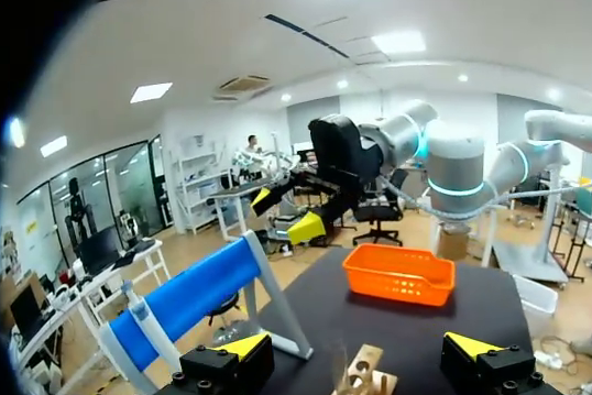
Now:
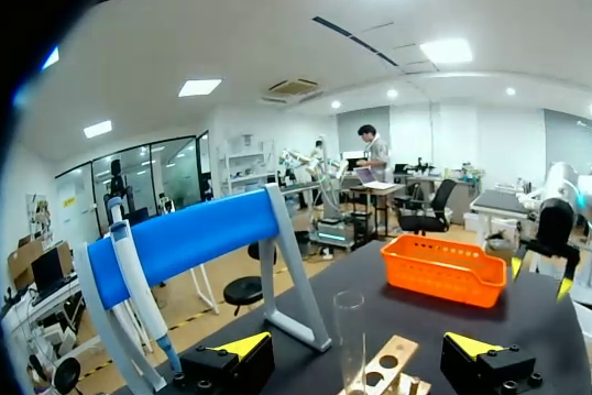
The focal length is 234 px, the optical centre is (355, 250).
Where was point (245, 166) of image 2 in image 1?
[198, 168]
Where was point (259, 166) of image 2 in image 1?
[211, 166]
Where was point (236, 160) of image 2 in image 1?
[188, 162]
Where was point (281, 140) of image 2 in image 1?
[232, 137]
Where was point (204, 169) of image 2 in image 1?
[157, 173]
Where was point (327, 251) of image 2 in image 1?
[286, 248]
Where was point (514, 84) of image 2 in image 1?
[466, 71]
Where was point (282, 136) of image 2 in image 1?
[233, 134]
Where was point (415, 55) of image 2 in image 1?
[366, 47]
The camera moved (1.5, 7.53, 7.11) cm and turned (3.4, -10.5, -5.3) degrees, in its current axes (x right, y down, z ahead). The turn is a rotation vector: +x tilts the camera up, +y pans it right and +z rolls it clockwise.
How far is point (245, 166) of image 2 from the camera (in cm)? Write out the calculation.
Same point in image 1: (198, 168)
Lens distortion: too large to triangulate
Depth: about 430.0 cm
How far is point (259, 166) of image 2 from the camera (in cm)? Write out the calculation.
Same point in image 1: (211, 166)
Lens distortion: too large to triangulate
Depth: about 455.0 cm
